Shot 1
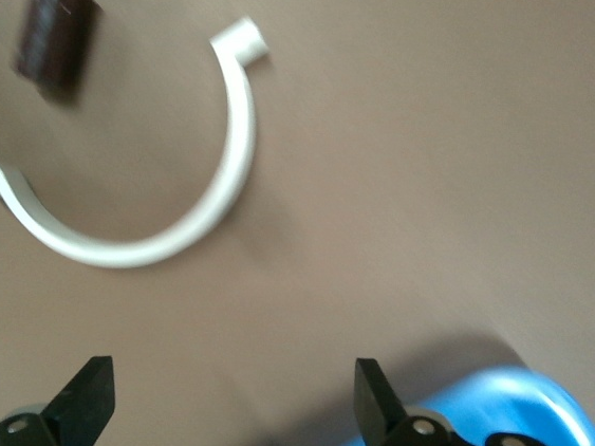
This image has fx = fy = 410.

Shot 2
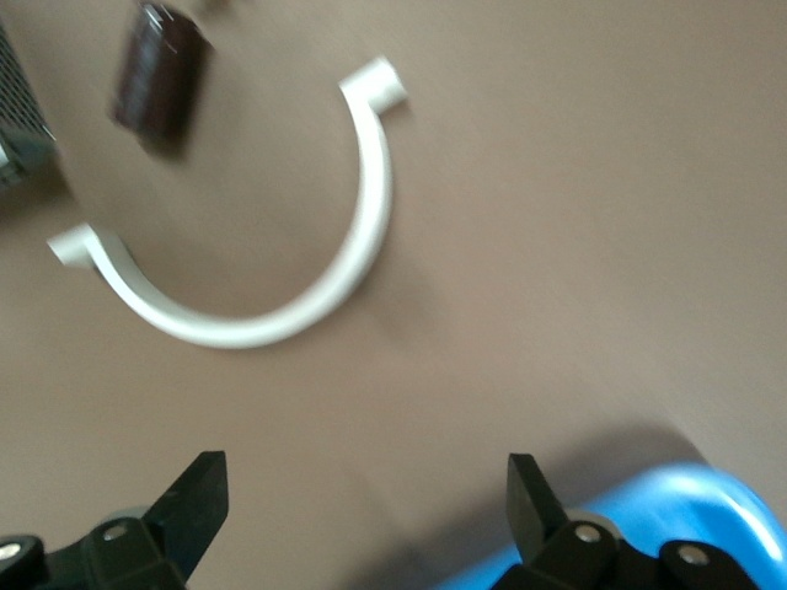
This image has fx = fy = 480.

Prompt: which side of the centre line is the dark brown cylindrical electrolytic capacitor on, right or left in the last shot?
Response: left

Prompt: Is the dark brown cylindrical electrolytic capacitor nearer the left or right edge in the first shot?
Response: left

